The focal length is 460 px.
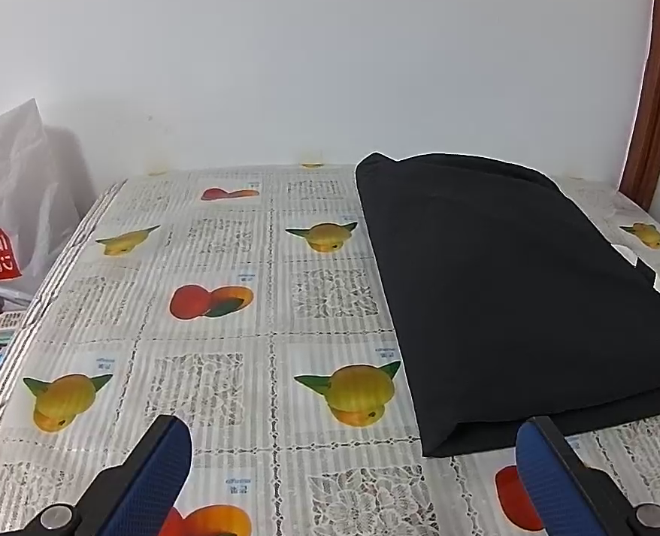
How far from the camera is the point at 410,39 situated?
0.632 metres

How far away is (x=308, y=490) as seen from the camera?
268 millimetres

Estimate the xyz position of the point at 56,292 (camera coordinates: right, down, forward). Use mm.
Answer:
(-296, 22, 437)

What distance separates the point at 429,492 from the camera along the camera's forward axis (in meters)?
0.266

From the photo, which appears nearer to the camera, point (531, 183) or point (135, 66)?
point (531, 183)

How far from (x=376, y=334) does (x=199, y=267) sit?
20.7 centimetres

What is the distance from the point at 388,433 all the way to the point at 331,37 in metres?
0.556

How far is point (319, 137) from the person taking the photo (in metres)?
0.704

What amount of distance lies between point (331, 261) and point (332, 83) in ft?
1.054

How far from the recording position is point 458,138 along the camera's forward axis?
2.371ft

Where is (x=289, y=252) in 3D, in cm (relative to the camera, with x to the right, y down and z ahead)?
(-4.4, -1.7, 50.7)

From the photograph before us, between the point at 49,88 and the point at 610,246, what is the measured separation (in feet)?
2.640

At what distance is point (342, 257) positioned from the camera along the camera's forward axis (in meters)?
0.502

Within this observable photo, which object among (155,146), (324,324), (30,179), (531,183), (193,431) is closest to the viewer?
(193,431)

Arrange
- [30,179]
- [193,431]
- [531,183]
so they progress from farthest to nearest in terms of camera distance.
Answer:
[30,179], [531,183], [193,431]

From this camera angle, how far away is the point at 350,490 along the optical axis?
0.883ft

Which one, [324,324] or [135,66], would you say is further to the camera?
[135,66]

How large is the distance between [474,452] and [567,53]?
0.682 metres

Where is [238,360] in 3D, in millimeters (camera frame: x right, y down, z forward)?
(-75, 75, 367)

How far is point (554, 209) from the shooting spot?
45.7 centimetres

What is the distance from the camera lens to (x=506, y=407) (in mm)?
278

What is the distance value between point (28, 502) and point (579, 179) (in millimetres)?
913

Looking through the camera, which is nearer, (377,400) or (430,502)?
(430,502)
